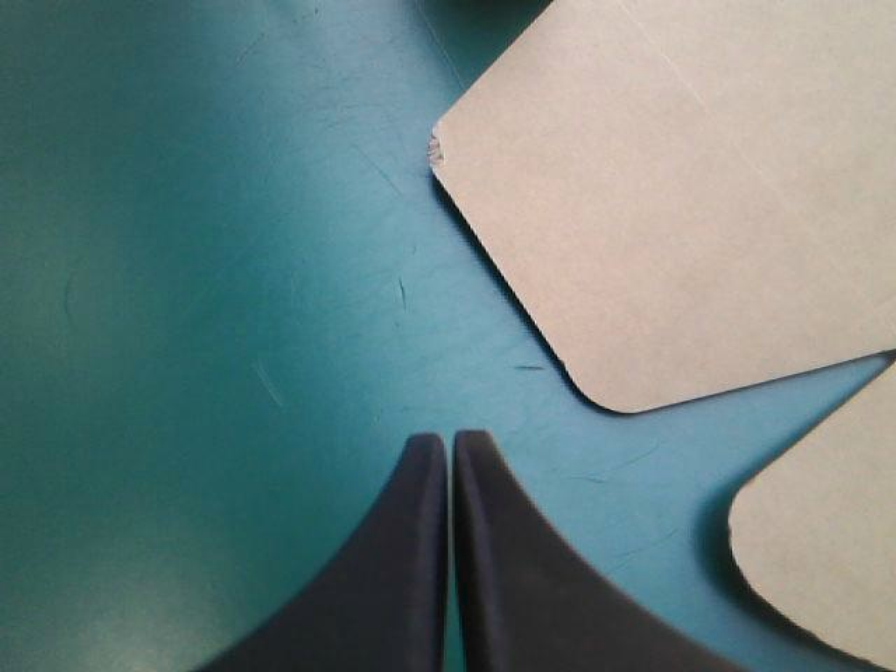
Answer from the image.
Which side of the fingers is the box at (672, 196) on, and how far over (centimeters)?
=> About 7.5 centimeters right, I think.
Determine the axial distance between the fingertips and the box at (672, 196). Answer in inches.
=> I'd say 4.8 inches.
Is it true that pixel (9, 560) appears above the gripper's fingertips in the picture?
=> No.
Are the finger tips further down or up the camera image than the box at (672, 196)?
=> In the camera image, the finger tips appear further down.
